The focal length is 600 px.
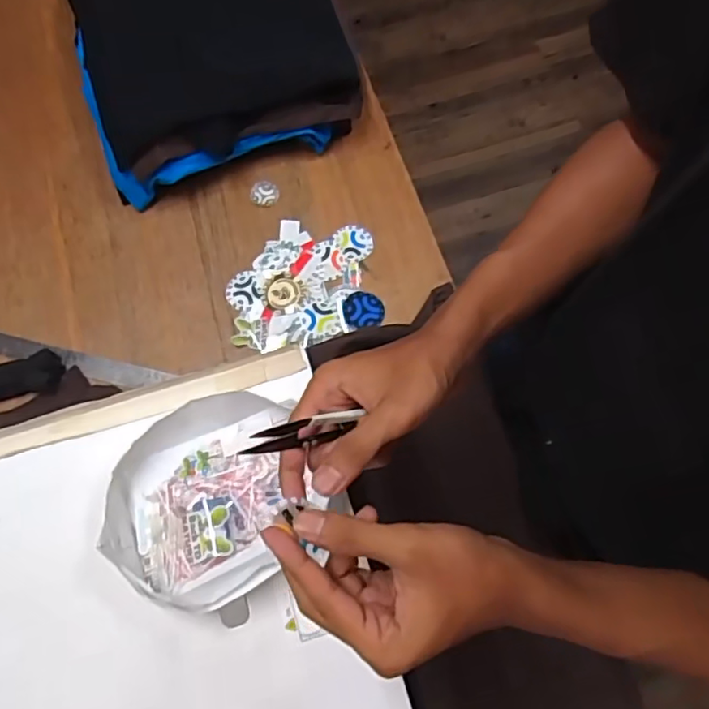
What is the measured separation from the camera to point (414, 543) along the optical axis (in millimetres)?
334

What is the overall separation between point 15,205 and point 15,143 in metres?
0.10

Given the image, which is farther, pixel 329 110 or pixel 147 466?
pixel 329 110

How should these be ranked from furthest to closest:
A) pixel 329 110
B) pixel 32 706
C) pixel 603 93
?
pixel 603 93, pixel 329 110, pixel 32 706

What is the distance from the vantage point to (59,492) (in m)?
0.56

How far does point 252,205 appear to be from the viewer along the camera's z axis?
807 millimetres

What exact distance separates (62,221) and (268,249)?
281 mm

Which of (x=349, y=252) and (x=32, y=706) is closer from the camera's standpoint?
(x=32, y=706)

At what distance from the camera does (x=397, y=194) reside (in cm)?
80.3

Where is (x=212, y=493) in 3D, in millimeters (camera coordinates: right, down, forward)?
(-125, 121, 547)

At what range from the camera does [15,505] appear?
0.55 metres

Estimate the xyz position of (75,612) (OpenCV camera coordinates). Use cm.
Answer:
(-23.7, 21.7, 53.4)

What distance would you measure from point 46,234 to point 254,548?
53.0cm

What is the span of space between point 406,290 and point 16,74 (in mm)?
654

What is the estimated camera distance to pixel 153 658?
528 mm

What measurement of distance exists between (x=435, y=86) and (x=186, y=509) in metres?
1.59

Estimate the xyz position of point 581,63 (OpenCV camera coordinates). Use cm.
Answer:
(70.0, -90.0, 178.5)

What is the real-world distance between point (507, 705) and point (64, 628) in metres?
0.41

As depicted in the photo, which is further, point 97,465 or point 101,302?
point 101,302

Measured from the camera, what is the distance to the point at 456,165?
1681mm

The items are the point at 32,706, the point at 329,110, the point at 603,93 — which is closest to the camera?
the point at 32,706

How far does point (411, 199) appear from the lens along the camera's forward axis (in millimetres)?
804

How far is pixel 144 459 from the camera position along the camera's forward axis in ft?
1.83
